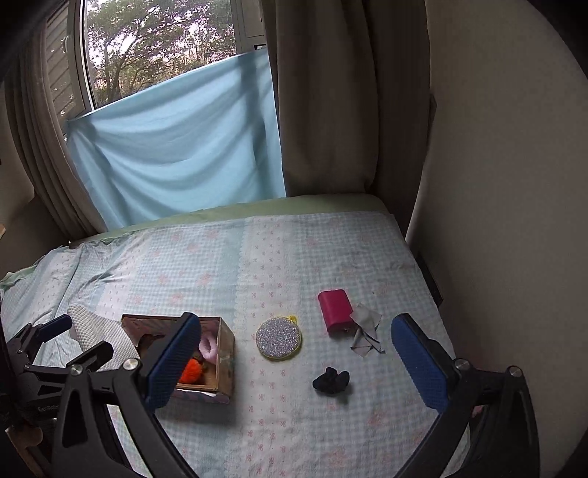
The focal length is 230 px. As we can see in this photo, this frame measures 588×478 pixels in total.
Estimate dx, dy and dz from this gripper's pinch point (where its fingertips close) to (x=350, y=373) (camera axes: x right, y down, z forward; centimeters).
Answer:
(12.3, 23.3, 31.2)

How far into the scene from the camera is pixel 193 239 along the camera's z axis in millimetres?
792

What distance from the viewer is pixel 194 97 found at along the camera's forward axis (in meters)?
0.754

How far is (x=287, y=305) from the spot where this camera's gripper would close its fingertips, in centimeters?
46.7

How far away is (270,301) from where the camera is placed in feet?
1.956

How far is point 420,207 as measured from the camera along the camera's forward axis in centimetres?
82.6

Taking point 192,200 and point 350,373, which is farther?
point 192,200

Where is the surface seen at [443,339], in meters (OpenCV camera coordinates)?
(0.366, 0.214, 0.436)

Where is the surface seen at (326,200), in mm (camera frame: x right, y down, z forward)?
(126, -203, 879)

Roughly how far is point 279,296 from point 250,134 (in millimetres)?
748

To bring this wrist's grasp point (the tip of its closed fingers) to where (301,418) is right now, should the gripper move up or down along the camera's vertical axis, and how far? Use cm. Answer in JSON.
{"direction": "down", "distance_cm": 31.5}

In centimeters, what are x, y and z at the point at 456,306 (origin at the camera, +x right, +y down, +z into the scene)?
(56.2, 19.0, 61.8)

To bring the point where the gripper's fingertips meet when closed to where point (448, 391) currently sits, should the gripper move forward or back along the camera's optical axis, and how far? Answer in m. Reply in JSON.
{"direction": "back", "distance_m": 0.075}

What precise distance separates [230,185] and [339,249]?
708 mm

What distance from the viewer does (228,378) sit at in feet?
1.386

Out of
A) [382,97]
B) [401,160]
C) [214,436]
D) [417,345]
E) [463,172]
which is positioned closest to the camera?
[417,345]

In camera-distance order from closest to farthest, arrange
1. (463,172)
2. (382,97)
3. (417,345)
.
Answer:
(417,345)
(463,172)
(382,97)

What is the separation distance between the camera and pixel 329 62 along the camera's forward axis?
0.513m

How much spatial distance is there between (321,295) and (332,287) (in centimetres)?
6.9

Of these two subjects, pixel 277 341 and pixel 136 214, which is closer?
pixel 277 341

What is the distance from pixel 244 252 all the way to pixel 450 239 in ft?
2.323

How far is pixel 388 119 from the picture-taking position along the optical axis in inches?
26.00

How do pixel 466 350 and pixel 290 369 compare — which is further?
pixel 466 350

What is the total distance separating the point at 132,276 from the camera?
0.699m

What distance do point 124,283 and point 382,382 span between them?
90.3cm

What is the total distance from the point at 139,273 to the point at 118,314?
18.8 centimetres

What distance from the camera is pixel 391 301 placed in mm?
549
